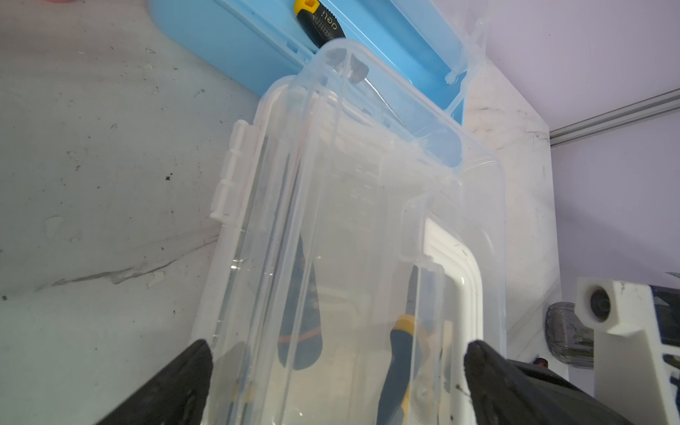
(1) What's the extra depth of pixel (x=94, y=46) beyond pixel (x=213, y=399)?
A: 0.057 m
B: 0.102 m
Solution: A
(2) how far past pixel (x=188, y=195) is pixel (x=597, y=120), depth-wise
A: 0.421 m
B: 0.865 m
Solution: A
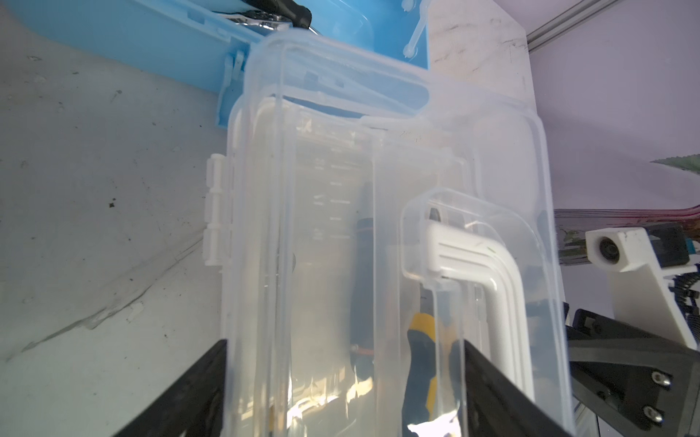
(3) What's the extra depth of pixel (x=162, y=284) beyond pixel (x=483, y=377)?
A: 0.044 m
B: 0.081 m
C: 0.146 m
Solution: B
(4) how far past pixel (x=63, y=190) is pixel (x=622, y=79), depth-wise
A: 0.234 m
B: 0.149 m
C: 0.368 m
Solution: C
